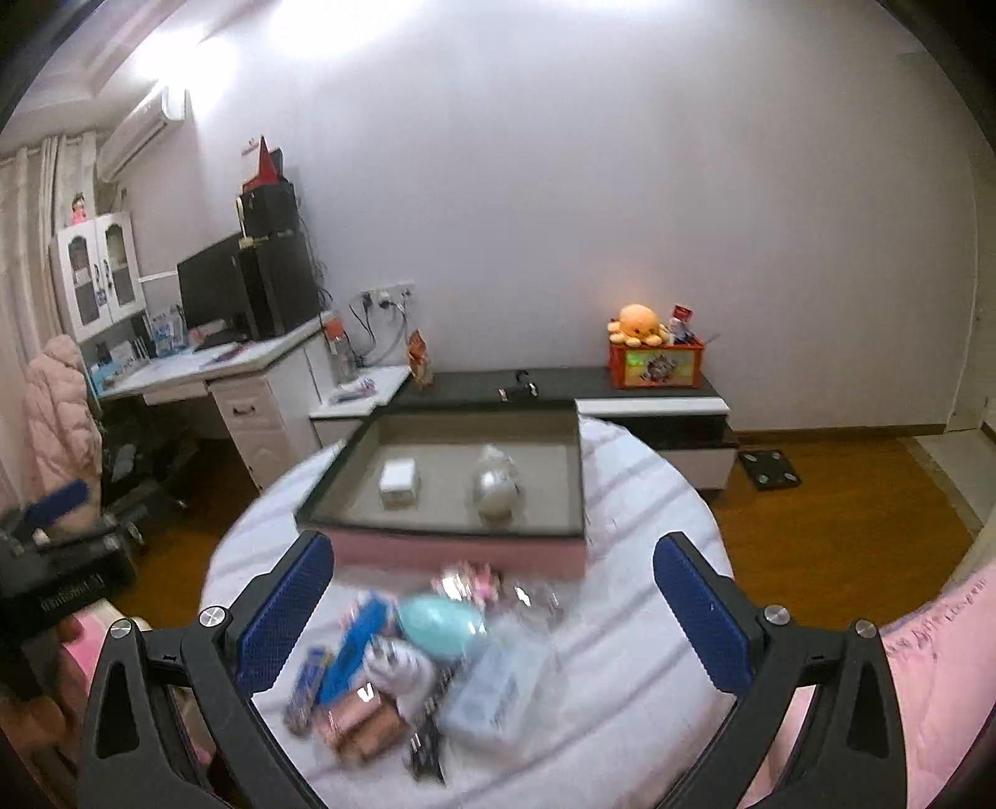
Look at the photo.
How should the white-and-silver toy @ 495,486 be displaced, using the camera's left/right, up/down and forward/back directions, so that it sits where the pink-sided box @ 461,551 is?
left 30 millimetres, down 49 millimetres, back 51 millimetres

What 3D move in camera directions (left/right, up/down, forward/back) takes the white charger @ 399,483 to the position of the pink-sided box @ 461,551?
right 77 millimetres, down 43 millimetres, back 104 millimetres

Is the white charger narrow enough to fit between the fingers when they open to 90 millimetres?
yes

